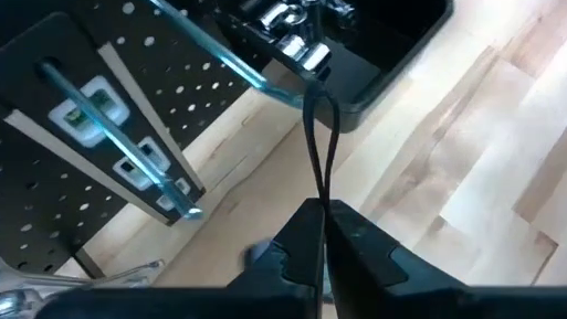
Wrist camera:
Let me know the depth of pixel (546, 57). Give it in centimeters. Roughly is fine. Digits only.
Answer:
34
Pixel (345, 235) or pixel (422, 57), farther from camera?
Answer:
pixel (422, 57)
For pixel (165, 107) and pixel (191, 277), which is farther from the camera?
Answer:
pixel (191, 277)
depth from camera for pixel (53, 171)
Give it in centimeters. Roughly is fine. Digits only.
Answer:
21
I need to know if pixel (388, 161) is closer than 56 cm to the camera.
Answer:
yes
